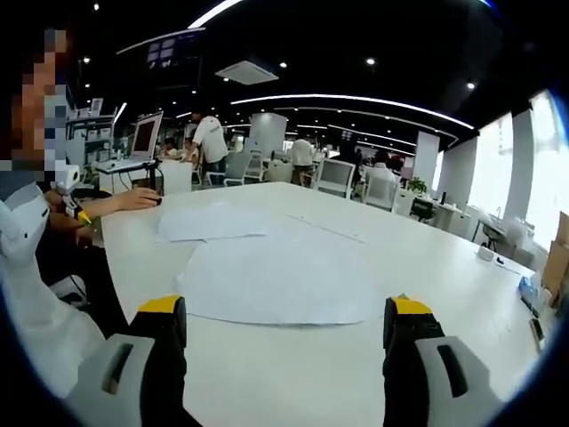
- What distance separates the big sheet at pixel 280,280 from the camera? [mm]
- 322mm
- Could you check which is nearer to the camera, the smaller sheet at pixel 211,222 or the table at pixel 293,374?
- The table
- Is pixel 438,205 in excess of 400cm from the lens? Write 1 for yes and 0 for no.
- 0
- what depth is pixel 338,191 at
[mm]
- 2241mm
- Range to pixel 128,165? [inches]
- 23.4in
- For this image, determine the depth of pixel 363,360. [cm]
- 17.1cm
